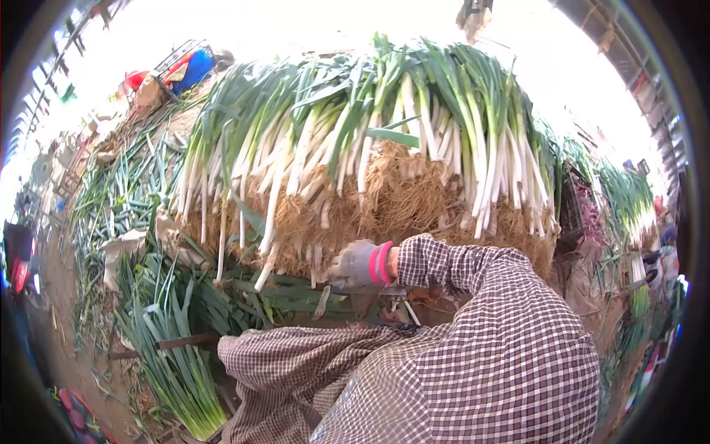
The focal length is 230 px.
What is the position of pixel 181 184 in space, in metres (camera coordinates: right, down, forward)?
(-0.593, -0.141, 0.650)

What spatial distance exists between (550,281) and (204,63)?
2.849 m

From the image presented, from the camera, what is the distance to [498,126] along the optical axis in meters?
0.549

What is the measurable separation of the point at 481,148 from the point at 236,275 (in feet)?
3.125

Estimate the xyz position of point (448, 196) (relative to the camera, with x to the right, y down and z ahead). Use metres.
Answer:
(0.293, -0.079, 0.610)

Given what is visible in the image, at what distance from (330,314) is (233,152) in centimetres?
69.2

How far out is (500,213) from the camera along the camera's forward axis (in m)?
0.597

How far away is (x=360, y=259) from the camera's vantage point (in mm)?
409

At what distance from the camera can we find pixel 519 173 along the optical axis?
55.0cm

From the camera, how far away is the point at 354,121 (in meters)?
0.614

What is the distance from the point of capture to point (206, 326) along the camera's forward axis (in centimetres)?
74.2

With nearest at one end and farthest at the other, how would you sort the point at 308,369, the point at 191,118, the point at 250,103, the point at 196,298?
1. the point at 308,369
2. the point at 250,103
3. the point at 196,298
4. the point at 191,118

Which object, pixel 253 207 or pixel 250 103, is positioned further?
pixel 250 103

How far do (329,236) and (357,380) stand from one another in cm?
42.6

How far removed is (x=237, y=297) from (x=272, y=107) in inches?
28.20

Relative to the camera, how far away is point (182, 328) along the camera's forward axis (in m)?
0.554

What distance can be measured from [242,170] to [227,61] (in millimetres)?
1552

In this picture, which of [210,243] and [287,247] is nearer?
[287,247]

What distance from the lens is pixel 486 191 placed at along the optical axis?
560mm

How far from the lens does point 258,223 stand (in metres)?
0.607

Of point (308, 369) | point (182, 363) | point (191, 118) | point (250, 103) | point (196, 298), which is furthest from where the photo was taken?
point (191, 118)

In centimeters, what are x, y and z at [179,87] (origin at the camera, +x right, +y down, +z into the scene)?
(-133.4, -108.9, 118.5)

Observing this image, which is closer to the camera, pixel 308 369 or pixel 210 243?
pixel 308 369
